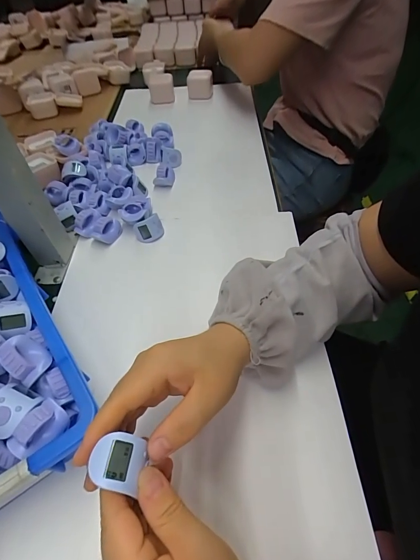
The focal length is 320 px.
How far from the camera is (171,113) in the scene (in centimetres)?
79.3

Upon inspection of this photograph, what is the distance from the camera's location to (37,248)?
1.329 feet

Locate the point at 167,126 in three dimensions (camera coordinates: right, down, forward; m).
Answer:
(-0.080, -0.287, 0.600)

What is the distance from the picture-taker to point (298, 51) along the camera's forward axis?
59.2 centimetres

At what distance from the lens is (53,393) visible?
0.266m

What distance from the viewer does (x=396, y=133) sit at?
0.725 m

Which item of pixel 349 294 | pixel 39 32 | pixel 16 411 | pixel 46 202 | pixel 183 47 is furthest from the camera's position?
pixel 39 32

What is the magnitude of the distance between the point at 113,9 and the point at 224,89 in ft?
3.785

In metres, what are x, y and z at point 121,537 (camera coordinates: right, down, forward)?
(-0.048, 0.140, 0.173)

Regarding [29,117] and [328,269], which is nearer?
[328,269]

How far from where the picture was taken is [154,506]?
0.186m

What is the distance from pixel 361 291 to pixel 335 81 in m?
0.501

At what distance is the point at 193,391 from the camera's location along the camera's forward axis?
21.6cm

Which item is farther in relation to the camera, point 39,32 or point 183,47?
point 39,32

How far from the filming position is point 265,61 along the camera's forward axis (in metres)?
0.747

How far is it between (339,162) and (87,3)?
158.5cm

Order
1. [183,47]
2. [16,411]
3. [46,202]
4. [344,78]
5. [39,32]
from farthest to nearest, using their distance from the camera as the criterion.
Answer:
[39,32] → [183,47] → [344,78] → [46,202] → [16,411]

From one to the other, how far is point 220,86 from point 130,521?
83.5 centimetres

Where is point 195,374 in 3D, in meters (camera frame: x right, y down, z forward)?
(-0.010, 0.066, 0.222)

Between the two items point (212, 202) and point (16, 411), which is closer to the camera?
point (16, 411)

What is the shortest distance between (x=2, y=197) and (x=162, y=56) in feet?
2.663

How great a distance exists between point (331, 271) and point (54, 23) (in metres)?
1.581

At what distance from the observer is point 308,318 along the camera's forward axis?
295 mm
